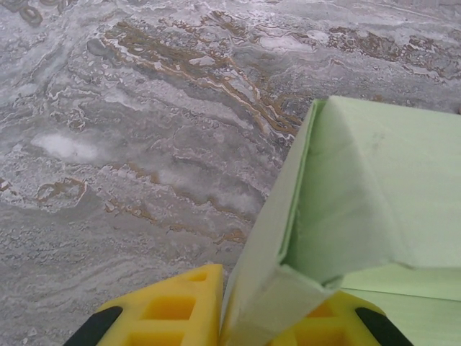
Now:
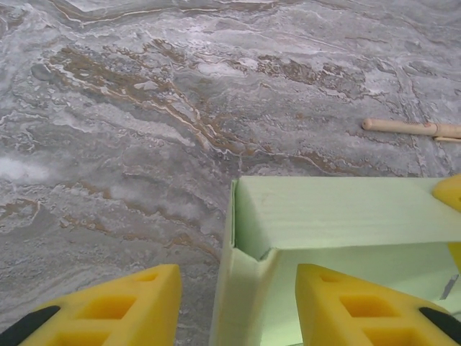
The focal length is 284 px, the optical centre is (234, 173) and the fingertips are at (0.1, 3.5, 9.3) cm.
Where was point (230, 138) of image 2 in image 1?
[294, 121]
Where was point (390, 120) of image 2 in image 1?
out of view
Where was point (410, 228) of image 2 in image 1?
out of view
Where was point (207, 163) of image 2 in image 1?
[267, 150]
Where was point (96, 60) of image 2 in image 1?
[151, 34]
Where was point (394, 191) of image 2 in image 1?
out of view
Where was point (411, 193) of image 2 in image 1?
out of view
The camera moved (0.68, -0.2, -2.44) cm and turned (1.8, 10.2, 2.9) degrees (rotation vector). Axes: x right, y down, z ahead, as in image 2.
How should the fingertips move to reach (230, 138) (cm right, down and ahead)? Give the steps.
Match in image 1: (294, 121)
Lens distortion: small
With the camera's turn undone = (294, 121) rotated by (-1.8, -10.2, -2.9) degrees = (240, 130)
Parallax in x = 240 - 230 = 10 px
Pixels from centre = 240 - 234 = 6 px
Depth = (focal length * move right - pixels from centre * move ahead) / parallax = (284 * 0.68 - 6 * (-2.44)) / 10 = (193.12 - (-14.64)) / 10 = 207.76 / 10 = 20.8 cm
Right of the camera = (x - centre x) * depth / focal length = (230 - 234) * 20.8 / 284 = -0.3 cm
Down from the camera = (y - centre y) * depth / focal length = (138 - 173) * 20.8 / 284 = -2.6 cm
Offset = (right, down, depth) - fingertips = (-0.3, -2.6, 20.8) - (0.1, 3.5, 9.3) = (-0.4, -6.1, 11.5) cm
Between the fingers? no
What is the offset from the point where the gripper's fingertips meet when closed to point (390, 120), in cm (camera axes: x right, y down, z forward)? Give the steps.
Match in image 1: out of view, so can't triangulate
Depth by eye ~ 25.2 cm
Right of the camera ~ 14.0 cm
Down from the camera ~ -4.7 cm
Offset = (right, down, depth) - fingertips = (14.0, -4.7, 25.2) - (0.1, 3.5, 9.3) = (13.9, -8.2, 15.9) cm
Between the fingers? no
